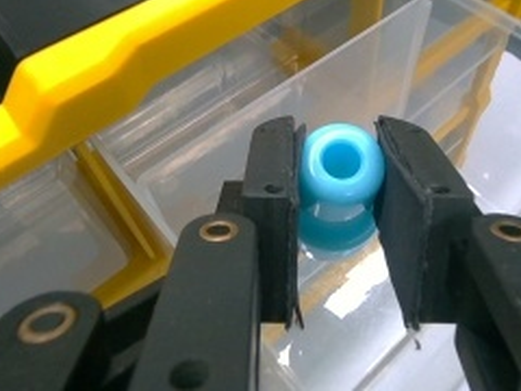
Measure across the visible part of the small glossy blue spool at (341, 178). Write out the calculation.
Real size ≈ 2.7 cm
Edge pixels: (341, 124), (341, 255)
Size in pixels = 255 - 124 = 131 px
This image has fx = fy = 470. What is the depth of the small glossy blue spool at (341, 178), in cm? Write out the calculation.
Distance = focal length × real size / size in pixels = 470 × 2.7 / 131 = 9.7 cm
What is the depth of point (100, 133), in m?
0.117
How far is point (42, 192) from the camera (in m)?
0.131
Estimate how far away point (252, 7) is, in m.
0.134
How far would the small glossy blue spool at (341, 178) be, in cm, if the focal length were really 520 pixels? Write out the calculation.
Distance = focal length × real size / size in pixels = 520 × 2.7 / 131 = 10.7 cm
